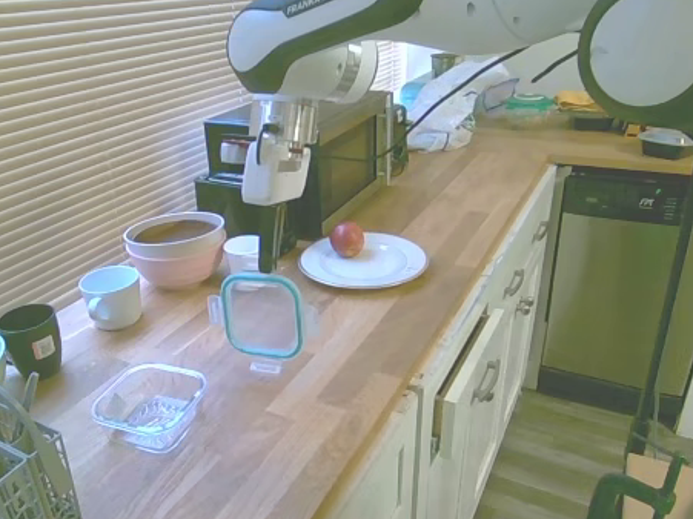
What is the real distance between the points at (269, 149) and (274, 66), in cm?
11.8
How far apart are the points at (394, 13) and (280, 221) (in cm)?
35.9
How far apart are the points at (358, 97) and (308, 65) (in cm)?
9.6
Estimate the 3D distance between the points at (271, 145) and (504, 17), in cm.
30.9
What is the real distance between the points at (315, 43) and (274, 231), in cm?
29.1
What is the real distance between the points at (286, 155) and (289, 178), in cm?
4.0
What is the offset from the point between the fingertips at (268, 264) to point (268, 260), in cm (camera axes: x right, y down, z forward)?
0.0, -0.6, -1.0
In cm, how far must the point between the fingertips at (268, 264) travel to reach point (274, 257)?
2.0
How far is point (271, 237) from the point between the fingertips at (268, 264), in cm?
4.4
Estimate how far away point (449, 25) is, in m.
0.511
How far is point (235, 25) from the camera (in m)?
0.645
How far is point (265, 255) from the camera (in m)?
0.831
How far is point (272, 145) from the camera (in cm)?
72.1
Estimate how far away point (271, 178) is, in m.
0.723
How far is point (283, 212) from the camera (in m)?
0.833
